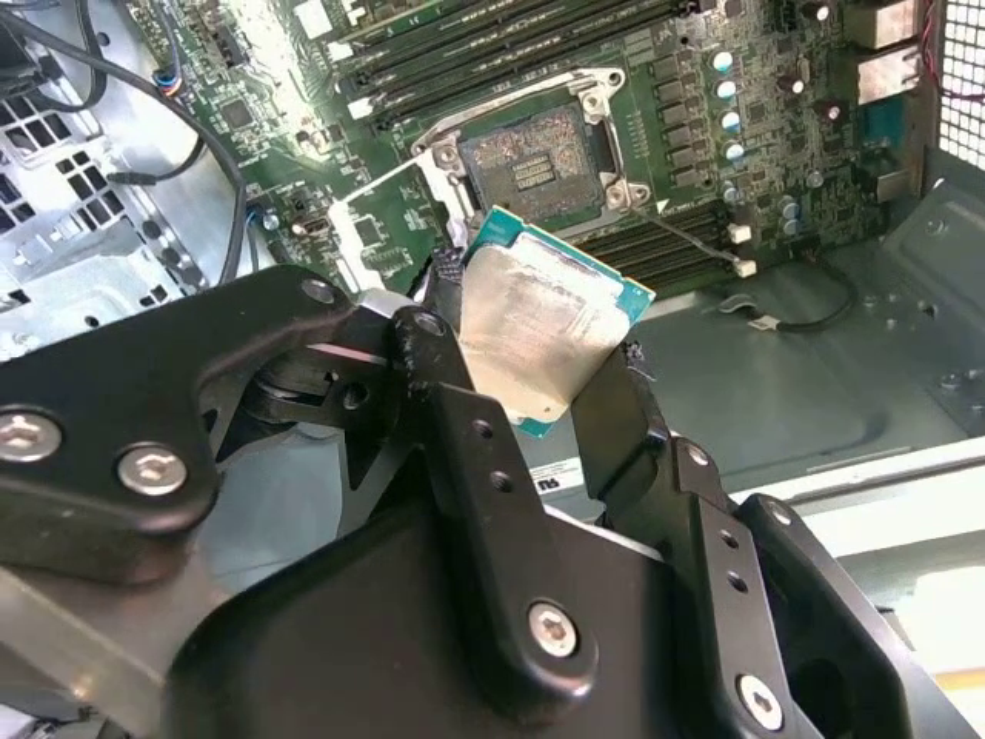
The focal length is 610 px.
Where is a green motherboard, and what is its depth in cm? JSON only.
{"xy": [380, 122], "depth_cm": 27.2}
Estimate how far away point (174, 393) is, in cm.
7.0
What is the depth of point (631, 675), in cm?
6.9
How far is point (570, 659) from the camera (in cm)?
6.0
